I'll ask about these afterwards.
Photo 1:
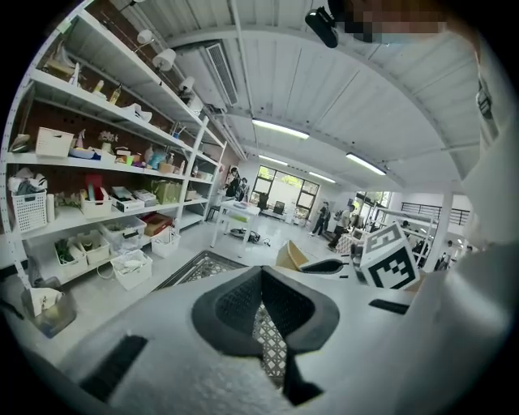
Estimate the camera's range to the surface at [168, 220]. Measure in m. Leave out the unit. 1.7
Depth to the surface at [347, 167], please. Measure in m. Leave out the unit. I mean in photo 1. 3.6
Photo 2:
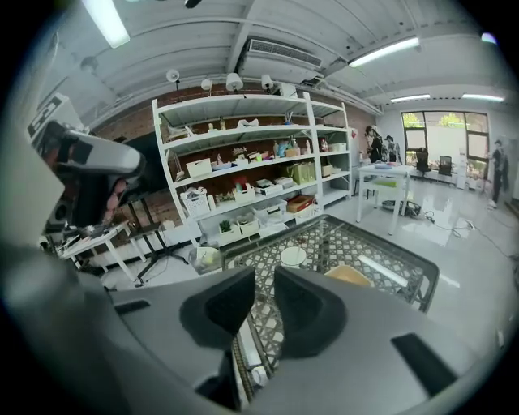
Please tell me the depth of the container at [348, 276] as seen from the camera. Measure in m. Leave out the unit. 0.3
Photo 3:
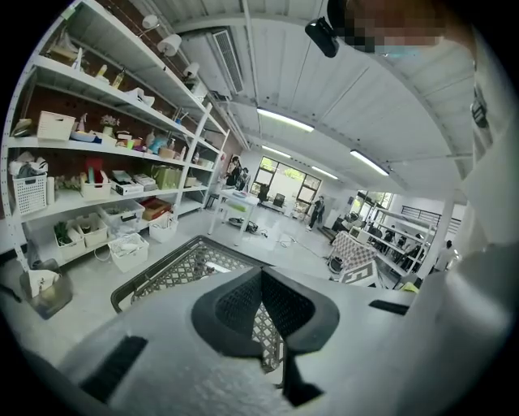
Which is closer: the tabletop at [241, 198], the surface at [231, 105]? tabletop at [241, 198]
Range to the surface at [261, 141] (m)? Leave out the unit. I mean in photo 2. 2.0
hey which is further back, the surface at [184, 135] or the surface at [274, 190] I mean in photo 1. surface at [274, 190]
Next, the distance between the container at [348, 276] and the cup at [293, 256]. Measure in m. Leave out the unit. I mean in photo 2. 0.2
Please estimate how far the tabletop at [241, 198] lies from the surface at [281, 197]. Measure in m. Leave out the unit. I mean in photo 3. 3.5
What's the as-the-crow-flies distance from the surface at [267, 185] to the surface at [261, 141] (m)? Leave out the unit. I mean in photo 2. 0.9
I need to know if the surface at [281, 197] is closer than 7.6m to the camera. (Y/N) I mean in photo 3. Y
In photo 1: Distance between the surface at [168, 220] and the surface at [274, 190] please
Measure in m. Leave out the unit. 4.1
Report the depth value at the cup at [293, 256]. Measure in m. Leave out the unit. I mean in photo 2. 0.3
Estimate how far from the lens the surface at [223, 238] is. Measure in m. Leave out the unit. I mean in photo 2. 1.5
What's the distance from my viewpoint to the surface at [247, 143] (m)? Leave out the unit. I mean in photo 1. 4.4
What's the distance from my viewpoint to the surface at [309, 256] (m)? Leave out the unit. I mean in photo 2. 0.4
